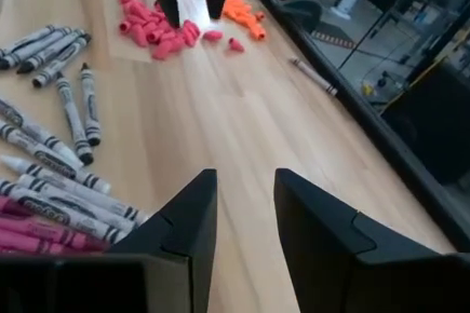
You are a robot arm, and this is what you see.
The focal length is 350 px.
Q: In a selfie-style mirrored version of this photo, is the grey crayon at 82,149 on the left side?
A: no
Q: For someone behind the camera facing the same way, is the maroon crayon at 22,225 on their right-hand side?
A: no
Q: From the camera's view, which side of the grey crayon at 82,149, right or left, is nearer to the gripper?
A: right
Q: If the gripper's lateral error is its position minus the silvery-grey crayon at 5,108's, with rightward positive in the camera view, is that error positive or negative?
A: positive
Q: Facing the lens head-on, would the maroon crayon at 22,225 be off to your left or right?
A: right
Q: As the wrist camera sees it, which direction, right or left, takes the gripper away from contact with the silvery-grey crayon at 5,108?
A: right
